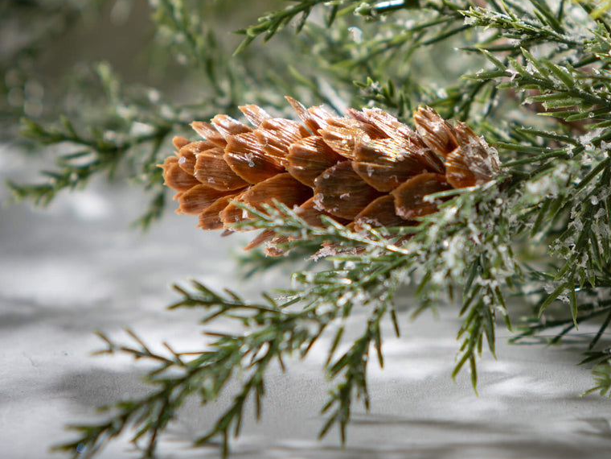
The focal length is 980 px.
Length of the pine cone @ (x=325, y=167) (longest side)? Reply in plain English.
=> The maximum extent of the pine cone @ (x=325, y=167) is roughly 0.062 m.
